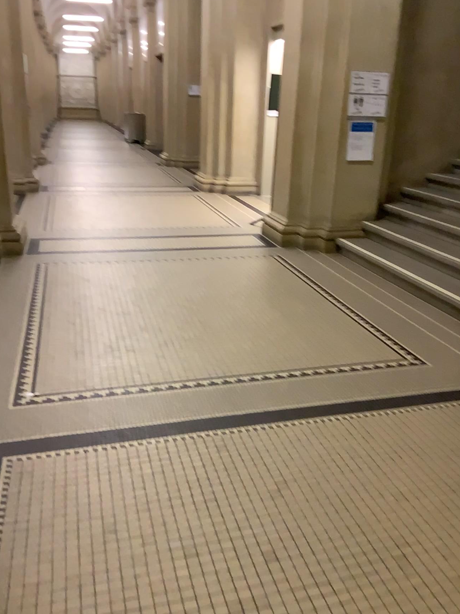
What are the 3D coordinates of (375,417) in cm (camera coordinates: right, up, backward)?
(75, -57, -291)

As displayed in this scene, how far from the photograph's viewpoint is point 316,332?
3947 millimetres

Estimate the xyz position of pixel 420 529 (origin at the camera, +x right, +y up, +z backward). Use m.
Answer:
(0.72, -0.84, -2.14)

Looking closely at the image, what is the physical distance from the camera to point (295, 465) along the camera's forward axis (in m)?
2.50

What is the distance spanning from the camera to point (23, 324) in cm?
388

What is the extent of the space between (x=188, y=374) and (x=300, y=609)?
1.66 metres

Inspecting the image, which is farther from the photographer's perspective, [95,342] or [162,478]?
[95,342]

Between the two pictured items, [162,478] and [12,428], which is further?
[12,428]

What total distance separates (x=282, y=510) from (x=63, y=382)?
150cm

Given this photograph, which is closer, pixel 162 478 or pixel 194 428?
pixel 162 478

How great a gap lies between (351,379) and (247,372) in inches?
23.9

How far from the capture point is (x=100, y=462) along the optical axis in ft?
8.08

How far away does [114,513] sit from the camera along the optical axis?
2.16 m

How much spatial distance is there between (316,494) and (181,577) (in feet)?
2.25

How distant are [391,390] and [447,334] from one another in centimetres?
102

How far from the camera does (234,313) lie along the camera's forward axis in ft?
13.9

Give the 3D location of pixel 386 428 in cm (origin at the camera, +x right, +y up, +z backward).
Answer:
(78, -60, -282)

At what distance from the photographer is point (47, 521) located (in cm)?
211

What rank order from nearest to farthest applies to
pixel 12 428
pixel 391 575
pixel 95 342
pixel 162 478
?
pixel 391 575 < pixel 162 478 < pixel 12 428 < pixel 95 342

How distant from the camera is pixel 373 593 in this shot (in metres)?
1.85

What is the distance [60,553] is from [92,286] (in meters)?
2.92

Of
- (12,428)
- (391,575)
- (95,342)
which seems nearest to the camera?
(391,575)

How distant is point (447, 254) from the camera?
16.2ft
